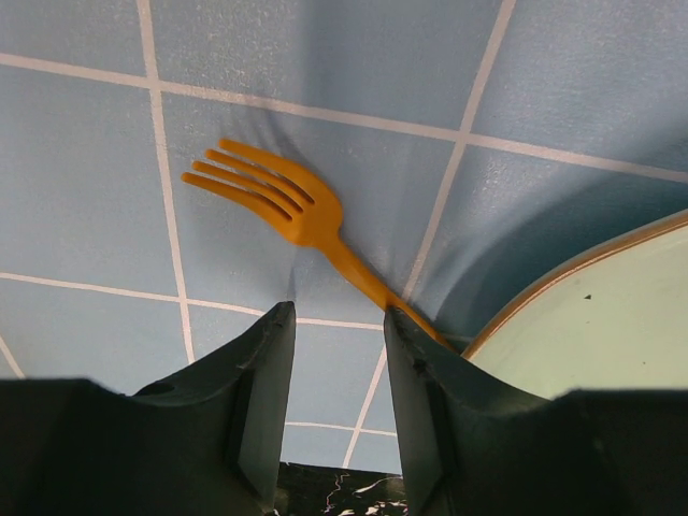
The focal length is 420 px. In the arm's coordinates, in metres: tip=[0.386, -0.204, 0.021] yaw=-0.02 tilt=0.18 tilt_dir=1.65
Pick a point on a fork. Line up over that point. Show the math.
Fork: pixel (277, 188)
Where the gripper would land: (341, 299)
Gap right in the image ≈ -0.020 m
Gap up in the image ≈ 0.047 m
Image right, in the arm's axes = (cos(yaw), sin(yaw)) = (cos(-0.02), sin(-0.02)) = (1.000, -0.020)
Image up, in the arm's axes = (-sin(yaw), cos(yaw)) = (0.020, 1.000)
Move = gap right · image right + gap up · image up = -0.020 · (1.000, -0.020) + 0.047 · (0.020, 1.000) = (-0.019, 0.047) m
Target = tip + move = (0.386, -0.204) + (-0.019, 0.047) = (0.367, -0.157) m
Distance to move = √((-0.019)² + 0.047²) = 0.051 m
Lined up before moving (within 0.02 m)? 0.051 ≥ 0.02, so no
